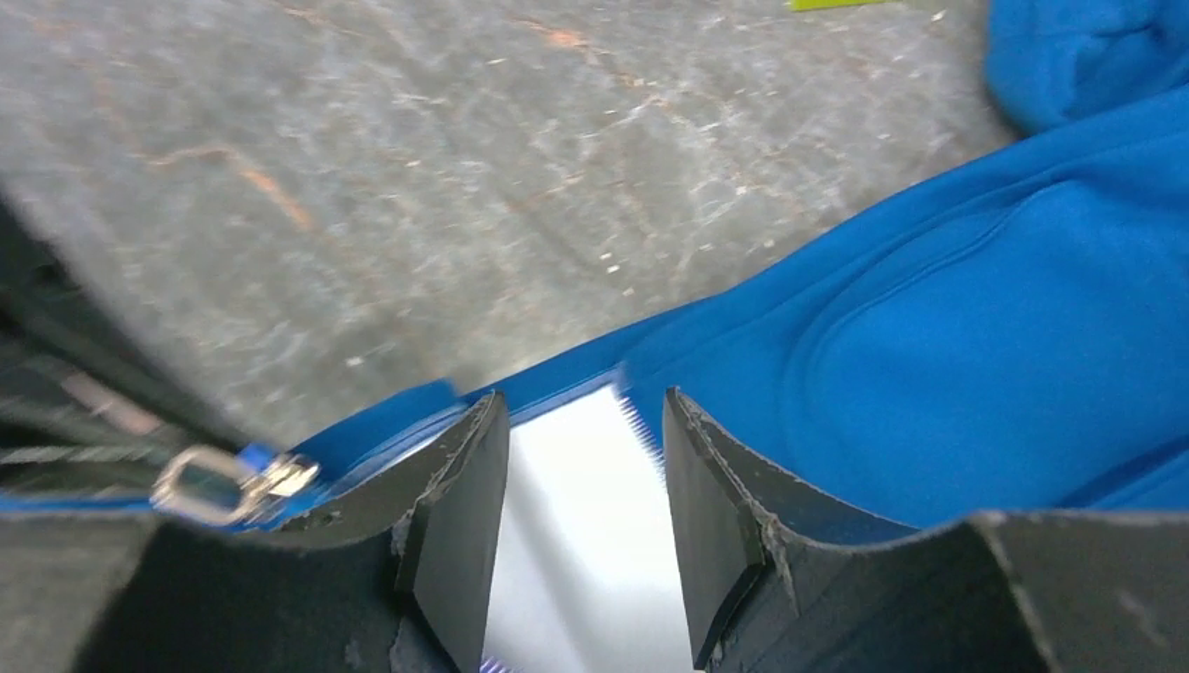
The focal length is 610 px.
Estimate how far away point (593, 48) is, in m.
0.318
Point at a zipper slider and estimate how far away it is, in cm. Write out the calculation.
Pixel: (261, 477)
Endpoints: (154, 485), (307, 485)
Span in the image = 307 - 154 = 153 px
Real span: about 4.4 cm
Distance from the camera = focal length * real span / span in the image = 610 * 4.4 / 153 = 17.5 cm
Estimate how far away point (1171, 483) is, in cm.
21.9
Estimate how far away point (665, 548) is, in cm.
25.1
